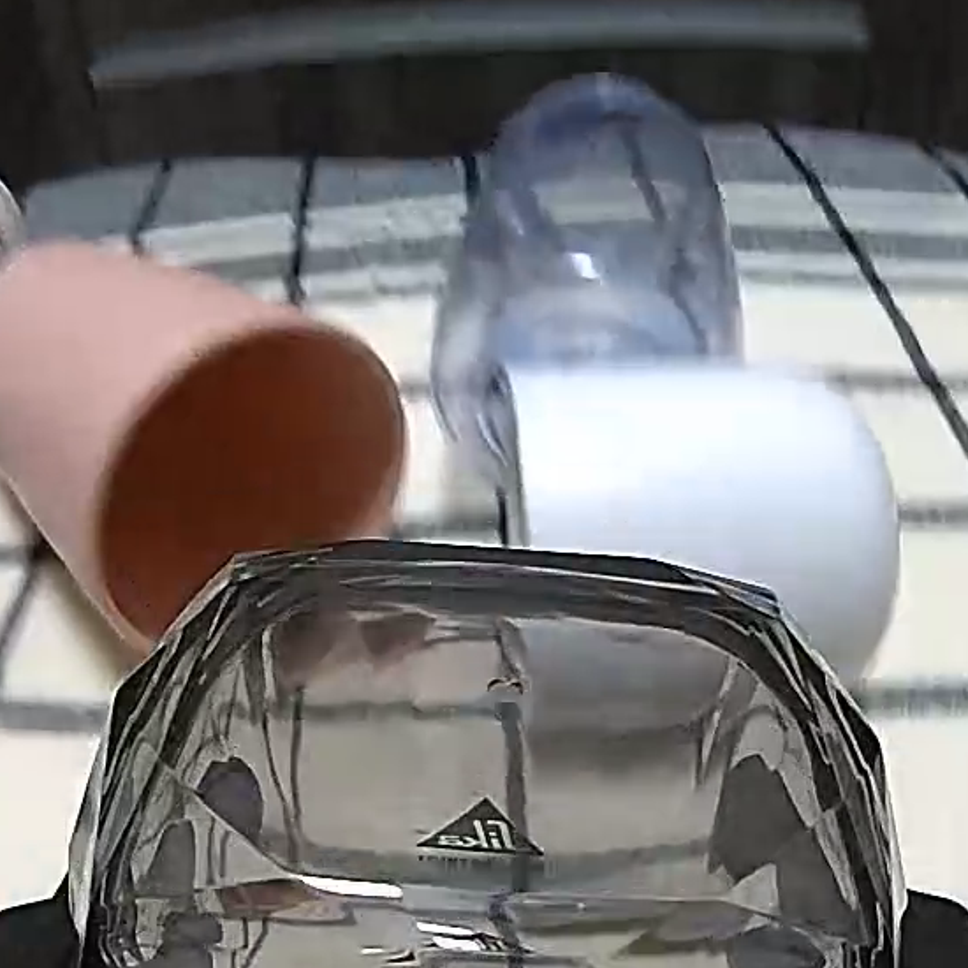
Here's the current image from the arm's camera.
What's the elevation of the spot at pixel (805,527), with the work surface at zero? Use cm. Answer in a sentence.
It's 5.3 cm up.
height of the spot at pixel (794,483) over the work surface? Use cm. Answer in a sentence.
Its height is 5.7 cm.
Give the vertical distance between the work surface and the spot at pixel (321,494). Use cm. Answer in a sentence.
It's 1.6 cm up.
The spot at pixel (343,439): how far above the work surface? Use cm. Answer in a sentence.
It's 2.9 cm up.
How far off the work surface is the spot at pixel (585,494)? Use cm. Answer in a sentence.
It's 6.1 cm up.
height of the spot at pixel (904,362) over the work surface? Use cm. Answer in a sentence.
Its height is 0.0 cm.
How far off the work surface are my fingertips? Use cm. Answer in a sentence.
I'd estimate 5.8 cm.
